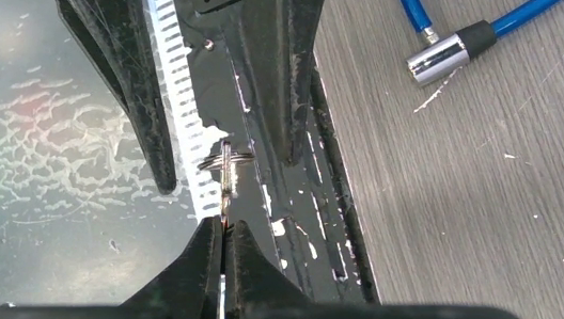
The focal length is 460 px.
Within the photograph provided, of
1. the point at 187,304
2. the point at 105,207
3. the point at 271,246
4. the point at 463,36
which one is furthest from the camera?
the point at 105,207

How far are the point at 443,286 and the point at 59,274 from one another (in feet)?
1.19

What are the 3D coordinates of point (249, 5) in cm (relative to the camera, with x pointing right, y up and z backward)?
(-1.1, 5.1, -15.3)

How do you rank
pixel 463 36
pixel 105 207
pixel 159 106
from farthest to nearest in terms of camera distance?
pixel 105 207, pixel 463 36, pixel 159 106

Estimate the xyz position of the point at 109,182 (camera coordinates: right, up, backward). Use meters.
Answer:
(-0.171, -0.023, -0.439)

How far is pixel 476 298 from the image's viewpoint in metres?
0.35

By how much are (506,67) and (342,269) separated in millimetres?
192

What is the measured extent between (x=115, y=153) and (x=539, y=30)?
366mm

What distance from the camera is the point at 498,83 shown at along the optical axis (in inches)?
13.90

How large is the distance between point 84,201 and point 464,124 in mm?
350

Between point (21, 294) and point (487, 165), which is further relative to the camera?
point (21, 294)

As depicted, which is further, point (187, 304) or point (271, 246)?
point (271, 246)

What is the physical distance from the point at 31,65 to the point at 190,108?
207 millimetres

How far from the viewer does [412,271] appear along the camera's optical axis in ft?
1.18

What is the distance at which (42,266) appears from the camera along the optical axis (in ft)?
1.50

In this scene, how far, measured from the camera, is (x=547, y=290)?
1.096 ft

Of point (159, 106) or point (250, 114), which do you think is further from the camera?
point (250, 114)

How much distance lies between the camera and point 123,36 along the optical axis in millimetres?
112

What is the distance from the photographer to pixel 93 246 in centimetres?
44.0

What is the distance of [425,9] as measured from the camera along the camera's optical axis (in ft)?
1.22

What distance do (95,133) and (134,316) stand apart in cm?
45.4

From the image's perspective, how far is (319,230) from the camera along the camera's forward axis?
0.38 metres

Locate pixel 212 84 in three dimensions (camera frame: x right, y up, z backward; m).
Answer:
(-0.064, 0.067, -0.414)
